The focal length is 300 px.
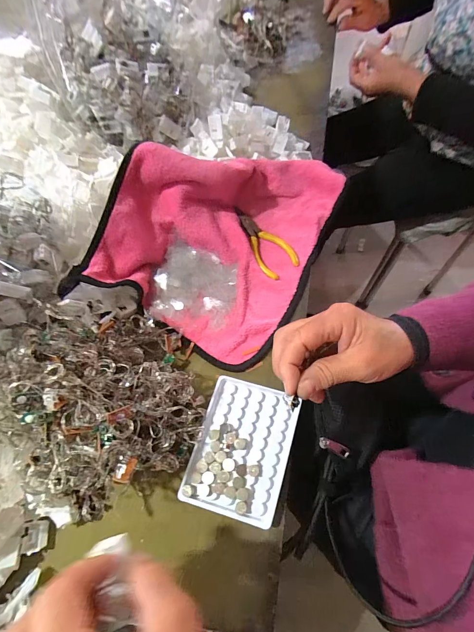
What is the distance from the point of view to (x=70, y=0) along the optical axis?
1.607ft

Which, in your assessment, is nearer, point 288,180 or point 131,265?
point 131,265

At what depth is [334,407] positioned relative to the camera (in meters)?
0.33

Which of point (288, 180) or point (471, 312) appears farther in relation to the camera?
point (288, 180)

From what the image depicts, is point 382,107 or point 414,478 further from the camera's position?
point 382,107

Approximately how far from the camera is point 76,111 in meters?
0.45

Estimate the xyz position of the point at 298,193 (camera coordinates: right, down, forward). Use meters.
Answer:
(0.095, -0.176, 0.457)

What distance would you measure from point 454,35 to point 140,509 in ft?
2.92

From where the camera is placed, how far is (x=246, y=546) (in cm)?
26.2

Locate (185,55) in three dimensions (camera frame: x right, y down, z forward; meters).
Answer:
(-0.075, -0.406, 0.533)

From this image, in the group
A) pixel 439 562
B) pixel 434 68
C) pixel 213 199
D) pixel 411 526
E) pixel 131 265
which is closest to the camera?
pixel 439 562

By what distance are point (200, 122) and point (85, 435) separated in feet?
1.35

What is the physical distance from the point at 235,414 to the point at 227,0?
26.58 inches

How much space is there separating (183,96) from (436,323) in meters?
0.45

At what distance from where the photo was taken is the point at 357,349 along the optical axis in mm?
240

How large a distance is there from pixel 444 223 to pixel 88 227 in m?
0.81

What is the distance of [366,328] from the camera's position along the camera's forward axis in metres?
0.24

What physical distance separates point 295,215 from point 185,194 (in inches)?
6.12

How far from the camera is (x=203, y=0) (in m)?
0.58

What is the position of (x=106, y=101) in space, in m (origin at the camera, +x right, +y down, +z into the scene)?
(-0.156, -0.260, 0.419)

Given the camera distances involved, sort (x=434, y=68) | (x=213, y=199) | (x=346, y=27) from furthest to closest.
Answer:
(x=346, y=27) > (x=434, y=68) > (x=213, y=199)

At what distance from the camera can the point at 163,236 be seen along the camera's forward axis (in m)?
0.39

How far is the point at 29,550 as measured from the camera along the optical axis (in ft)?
0.91
